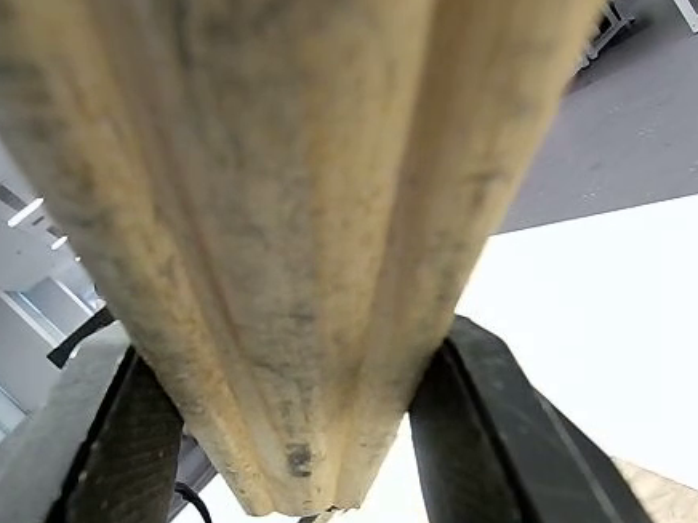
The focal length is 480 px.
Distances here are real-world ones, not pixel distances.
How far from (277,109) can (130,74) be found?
0.012 m

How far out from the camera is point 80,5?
0.035 m

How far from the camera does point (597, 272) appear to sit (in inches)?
18.94

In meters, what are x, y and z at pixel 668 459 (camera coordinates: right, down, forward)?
(0.179, 0.112, 0.289)

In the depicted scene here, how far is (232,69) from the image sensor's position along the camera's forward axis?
0.037 m

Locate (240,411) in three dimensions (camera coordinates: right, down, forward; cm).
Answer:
(-1.8, 2.5, 7.9)

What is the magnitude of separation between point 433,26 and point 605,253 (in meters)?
0.516

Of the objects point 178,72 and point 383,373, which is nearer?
point 178,72

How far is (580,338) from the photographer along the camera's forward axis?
0.422m

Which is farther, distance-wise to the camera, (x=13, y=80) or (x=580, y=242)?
(x=580, y=242)

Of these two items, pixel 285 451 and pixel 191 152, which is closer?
pixel 191 152

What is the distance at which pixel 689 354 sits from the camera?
34.1 centimetres

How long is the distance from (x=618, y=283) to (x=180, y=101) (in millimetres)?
478

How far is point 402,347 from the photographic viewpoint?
6.9 cm

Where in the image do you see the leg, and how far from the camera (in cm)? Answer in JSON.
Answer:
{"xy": [271, 112], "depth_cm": 4.0}

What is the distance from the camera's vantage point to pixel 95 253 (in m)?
0.050

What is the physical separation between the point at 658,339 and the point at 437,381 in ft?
1.180

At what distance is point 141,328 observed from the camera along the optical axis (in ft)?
0.189
